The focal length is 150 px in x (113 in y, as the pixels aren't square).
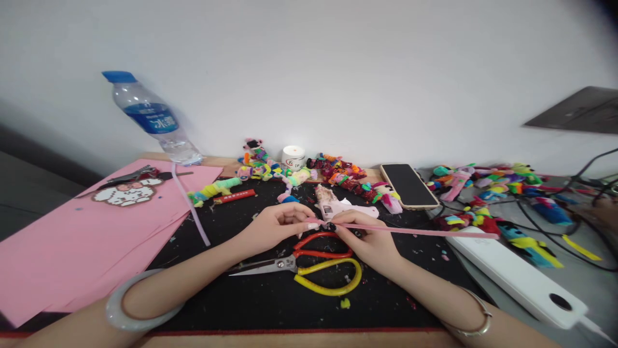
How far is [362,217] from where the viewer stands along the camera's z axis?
0.21 m

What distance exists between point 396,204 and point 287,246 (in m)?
0.24

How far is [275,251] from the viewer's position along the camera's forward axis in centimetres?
24.7

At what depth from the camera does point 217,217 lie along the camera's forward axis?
28.1 cm

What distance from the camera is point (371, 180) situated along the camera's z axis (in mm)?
409

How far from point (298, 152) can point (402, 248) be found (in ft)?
1.05

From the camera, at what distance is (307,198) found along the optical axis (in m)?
0.33

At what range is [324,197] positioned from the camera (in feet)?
1.01

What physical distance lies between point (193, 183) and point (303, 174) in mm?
242

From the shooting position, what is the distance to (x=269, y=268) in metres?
0.22

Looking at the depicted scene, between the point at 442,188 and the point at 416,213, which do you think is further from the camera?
the point at 442,188

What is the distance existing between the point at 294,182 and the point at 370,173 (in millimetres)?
229

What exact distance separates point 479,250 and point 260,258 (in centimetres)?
35.9

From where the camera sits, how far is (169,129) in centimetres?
28.5

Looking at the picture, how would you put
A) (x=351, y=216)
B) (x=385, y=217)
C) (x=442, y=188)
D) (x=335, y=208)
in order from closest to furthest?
(x=351, y=216)
(x=335, y=208)
(x=385, y=217)
(x=442, y=188)

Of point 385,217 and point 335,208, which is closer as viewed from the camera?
point 335,208

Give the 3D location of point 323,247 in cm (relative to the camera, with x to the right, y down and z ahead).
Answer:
(2.5, 16.5, 25.7)

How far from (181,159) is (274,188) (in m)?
0.23

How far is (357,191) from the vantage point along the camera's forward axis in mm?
339

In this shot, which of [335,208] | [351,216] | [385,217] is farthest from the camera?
[385,217]

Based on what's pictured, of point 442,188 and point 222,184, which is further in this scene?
point 442,188

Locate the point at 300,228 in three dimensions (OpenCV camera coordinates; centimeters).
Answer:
(-1.2, 10.5, 22.1)

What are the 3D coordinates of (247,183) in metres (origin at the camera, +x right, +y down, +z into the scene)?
(-0.141, 0.027, 0.346)
